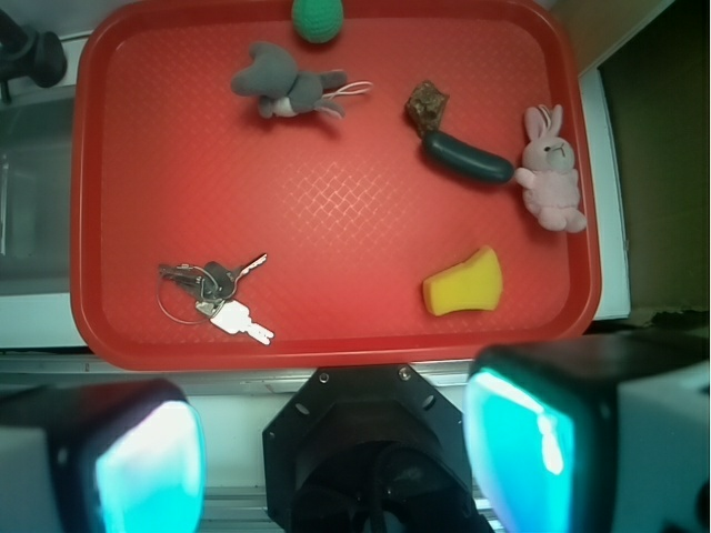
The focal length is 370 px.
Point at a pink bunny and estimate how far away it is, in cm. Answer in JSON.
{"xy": [550, 173], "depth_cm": 26.9}
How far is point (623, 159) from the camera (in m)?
0.301
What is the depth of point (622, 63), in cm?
28.6
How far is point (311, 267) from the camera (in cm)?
28.7
